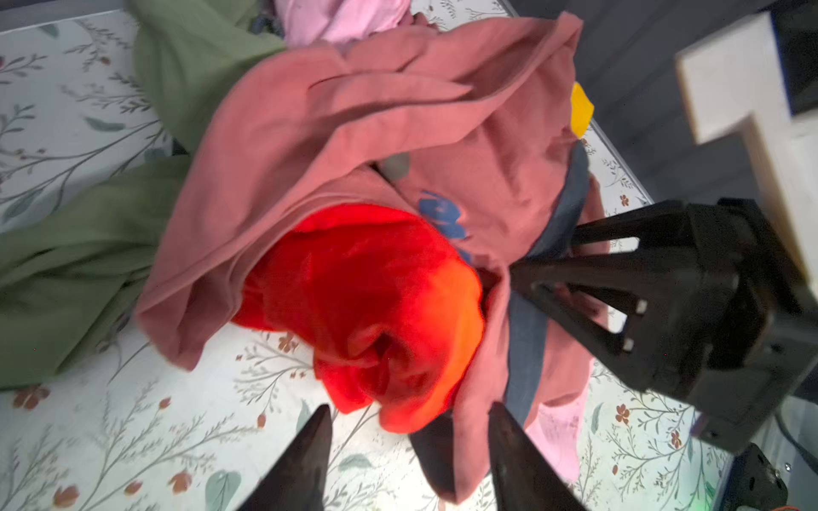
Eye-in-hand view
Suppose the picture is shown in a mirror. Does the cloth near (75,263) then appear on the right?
yes
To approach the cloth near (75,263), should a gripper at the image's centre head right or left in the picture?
left
